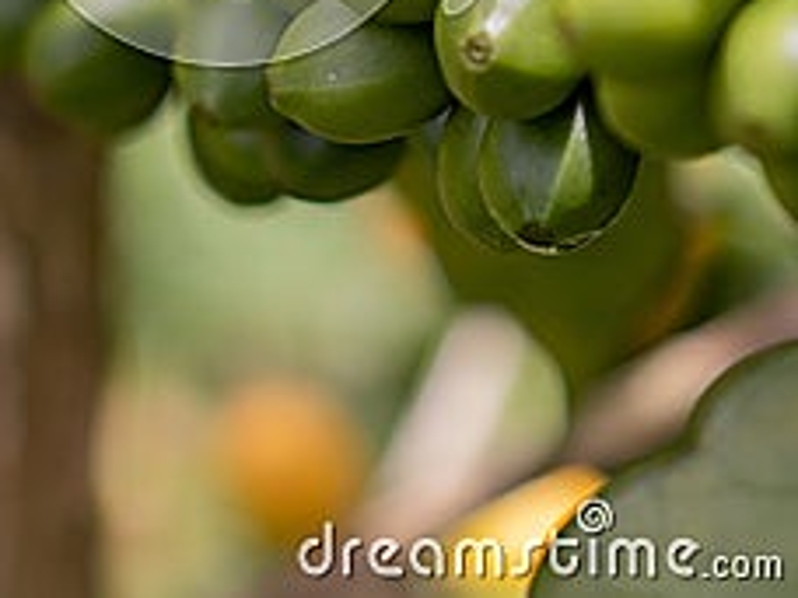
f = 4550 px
The range from the camera to the blurred orange fruit is 0.408 m.
The estimated width of the blurred orange fruit is 0.013 m.
